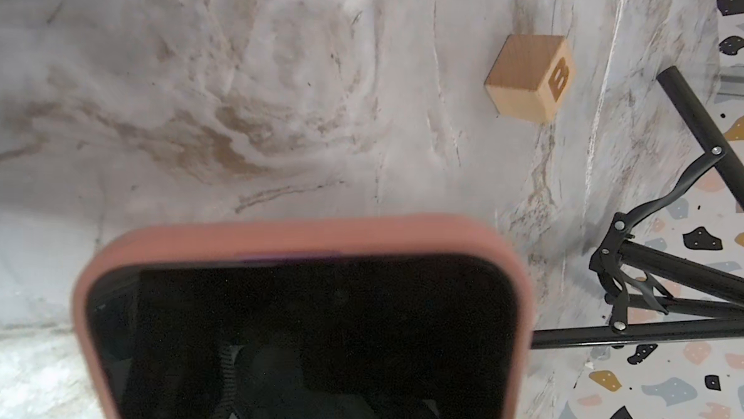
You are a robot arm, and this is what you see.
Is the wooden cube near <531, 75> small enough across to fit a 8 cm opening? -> yes
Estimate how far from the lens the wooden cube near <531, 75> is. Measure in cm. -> 21.1 cm
